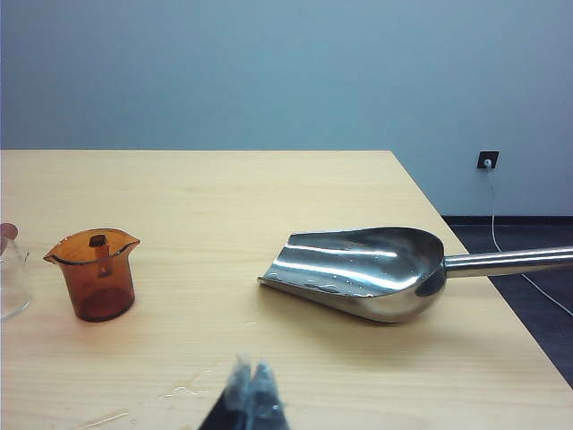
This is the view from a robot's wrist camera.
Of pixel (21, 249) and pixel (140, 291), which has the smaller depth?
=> Pixel (140, 291).
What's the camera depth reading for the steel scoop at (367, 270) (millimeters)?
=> 400 millimetres.
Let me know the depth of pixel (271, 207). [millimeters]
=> 555 millimetres.
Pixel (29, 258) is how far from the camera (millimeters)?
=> 435 millimetres.
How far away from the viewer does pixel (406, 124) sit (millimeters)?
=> 1745 millimetres.
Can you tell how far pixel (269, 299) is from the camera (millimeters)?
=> 378 millimetres.
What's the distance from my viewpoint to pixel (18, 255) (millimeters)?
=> 397 millimetres.
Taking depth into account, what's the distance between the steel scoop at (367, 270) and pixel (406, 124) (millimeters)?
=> 1474 millimetres.
